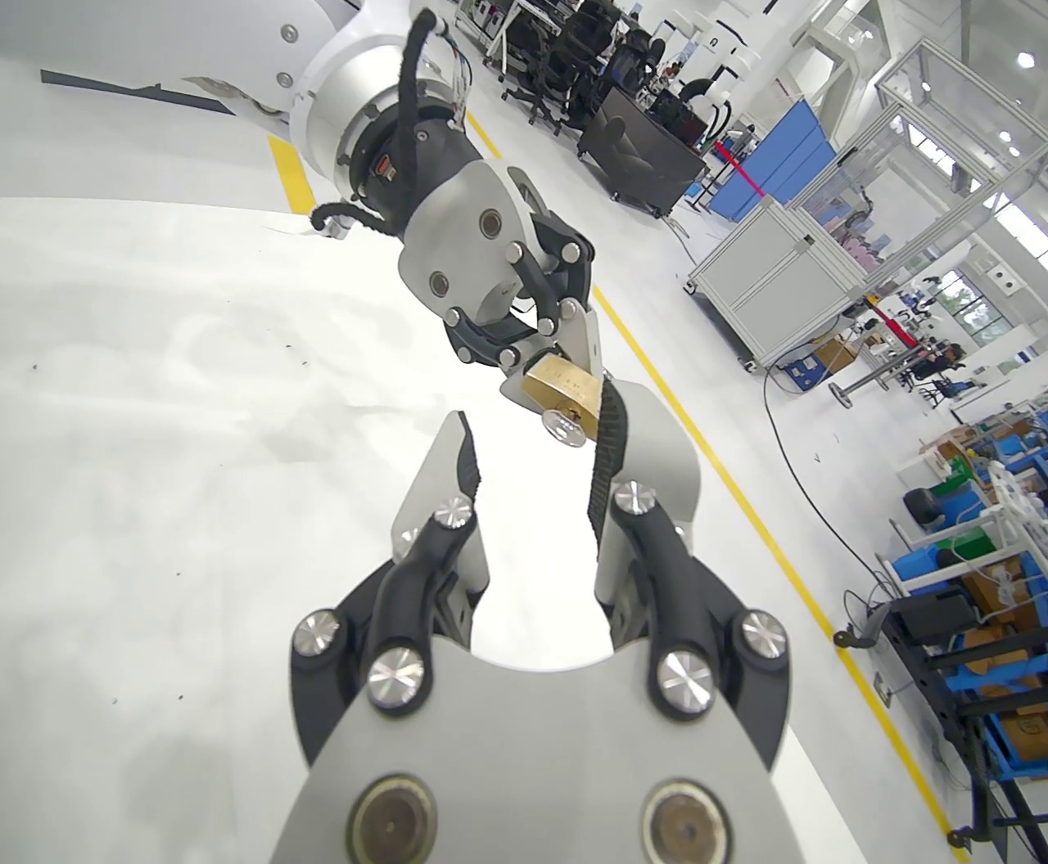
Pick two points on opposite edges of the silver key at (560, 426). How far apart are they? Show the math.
True size ≈ 2.3 cm
Edge pixels: (542, 414), (584, 443)
Apparent size = sqrt((584 - 542)^2 + (443 - 414)^2) = 51 px
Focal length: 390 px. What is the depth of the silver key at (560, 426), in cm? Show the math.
Distance from the camera = focal length * true size / apparent size = 390 * 2.3 / 51 = 17.6 cm
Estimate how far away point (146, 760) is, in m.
0.18
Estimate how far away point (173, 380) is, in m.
0.30
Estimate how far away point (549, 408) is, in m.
0.18
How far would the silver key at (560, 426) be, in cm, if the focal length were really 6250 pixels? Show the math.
Distance from the camera = focal length * true size / apparent size = 6250 * 2.3 / 51 = 281.9 cm
